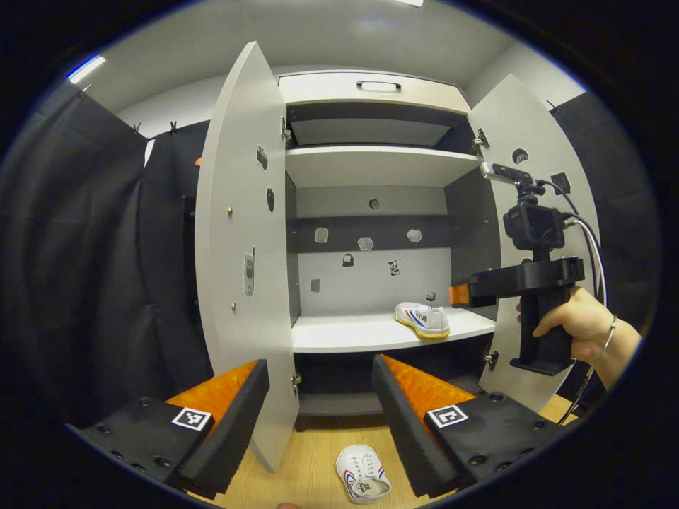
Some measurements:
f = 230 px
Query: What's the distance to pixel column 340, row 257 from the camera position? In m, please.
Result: 0.671m
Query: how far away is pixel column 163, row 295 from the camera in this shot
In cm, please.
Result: 66.5cm
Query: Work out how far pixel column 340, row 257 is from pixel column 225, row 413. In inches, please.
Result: 24.0in
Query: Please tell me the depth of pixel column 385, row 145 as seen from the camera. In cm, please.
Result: 68.3cm
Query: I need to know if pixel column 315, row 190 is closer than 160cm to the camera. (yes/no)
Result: Yes
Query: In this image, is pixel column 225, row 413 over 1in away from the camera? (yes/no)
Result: Yes
